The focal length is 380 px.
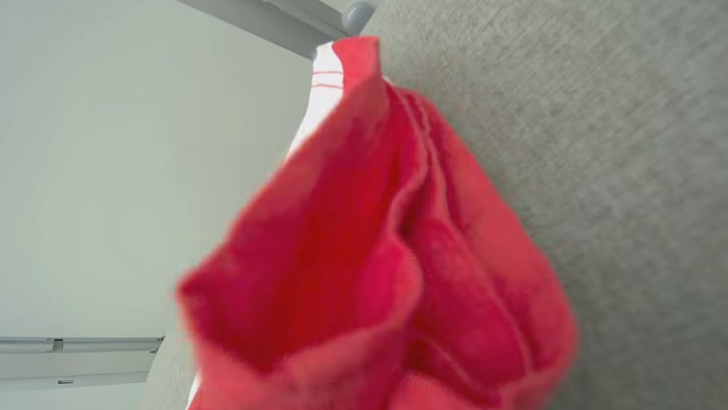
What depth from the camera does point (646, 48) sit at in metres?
0.08

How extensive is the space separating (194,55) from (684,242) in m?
0.55

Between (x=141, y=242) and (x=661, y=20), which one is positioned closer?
(x=661, y=20)

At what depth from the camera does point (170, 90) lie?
0.52 metres

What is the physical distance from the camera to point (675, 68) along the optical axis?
2.80 inches

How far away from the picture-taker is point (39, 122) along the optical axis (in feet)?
1.61

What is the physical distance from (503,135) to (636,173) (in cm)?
3.1

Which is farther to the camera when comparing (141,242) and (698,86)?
(141,242)

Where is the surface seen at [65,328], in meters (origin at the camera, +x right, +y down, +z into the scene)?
(-0.812, 0.335, 0.943)

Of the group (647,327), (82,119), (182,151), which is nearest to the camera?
(647,327)

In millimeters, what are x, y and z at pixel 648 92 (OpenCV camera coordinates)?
(54, -21, 74)

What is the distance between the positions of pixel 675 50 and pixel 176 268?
3.140ft

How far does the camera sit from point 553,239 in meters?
0.08

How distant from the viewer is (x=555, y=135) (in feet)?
0.28

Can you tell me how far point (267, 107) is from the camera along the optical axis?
58.9cm

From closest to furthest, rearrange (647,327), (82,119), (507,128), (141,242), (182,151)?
(647,327) → (507,128) → (82,119) → (182,151) → (141,242)

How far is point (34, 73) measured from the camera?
44.0 cm

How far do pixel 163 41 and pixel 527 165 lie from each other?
511 mm

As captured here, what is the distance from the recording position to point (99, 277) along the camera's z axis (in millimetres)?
807

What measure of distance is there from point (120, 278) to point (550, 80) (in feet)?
3.22

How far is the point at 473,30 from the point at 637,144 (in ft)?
0.19

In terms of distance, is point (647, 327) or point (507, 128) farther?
point (507, 128)

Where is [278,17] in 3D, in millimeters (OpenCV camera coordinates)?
(-110, -240, 483)
